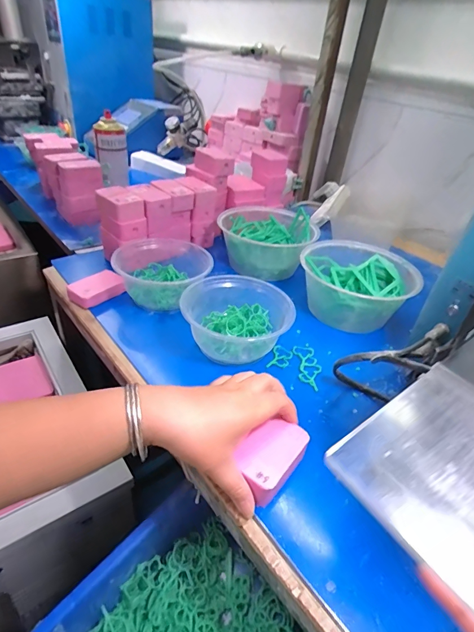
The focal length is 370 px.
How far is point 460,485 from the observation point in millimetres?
186

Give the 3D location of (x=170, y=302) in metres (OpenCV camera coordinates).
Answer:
(-0.094, -0.019, 0.526)

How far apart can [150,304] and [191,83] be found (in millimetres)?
997

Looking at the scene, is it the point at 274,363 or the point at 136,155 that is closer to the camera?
the point at 274,363

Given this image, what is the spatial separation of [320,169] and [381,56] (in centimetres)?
25.2

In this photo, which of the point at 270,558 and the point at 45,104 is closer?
the point at 270,558

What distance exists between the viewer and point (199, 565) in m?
0.38

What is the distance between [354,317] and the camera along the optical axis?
1.705ft

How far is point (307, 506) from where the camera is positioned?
0.32 m

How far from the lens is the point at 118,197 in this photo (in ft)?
1.80

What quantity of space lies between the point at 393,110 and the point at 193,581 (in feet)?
2.96

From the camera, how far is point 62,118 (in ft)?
3.73

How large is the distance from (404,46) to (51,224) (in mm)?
780

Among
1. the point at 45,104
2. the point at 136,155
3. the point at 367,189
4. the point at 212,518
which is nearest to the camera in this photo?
the point at 212,518

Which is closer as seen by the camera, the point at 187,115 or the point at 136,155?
the point at 136,155

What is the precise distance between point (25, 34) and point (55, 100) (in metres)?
0.18

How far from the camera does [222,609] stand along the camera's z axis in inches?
14.26

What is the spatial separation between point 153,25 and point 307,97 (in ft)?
1.86

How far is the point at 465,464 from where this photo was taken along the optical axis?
0.635 feet

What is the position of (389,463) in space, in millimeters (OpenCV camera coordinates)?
(79, 77, 193)

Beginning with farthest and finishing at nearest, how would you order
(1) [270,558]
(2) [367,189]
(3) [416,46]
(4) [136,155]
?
(4) [136,155] > (2) [367,189] > (3) [416,46] > (1) [270,558]

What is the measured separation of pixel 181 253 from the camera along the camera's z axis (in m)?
0.60

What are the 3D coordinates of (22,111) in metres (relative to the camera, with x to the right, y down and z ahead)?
(-0.639, -0.609, 1.107)
